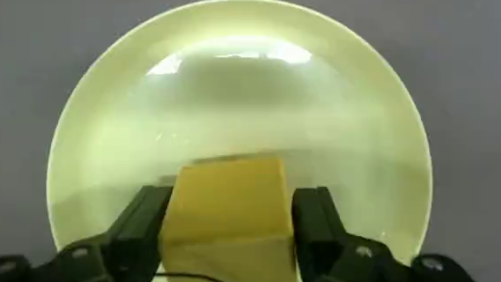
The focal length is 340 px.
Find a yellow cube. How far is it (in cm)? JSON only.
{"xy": [226, 211], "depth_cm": 12.2}
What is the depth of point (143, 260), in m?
0.107
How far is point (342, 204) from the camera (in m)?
0.182
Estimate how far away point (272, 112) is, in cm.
17.8
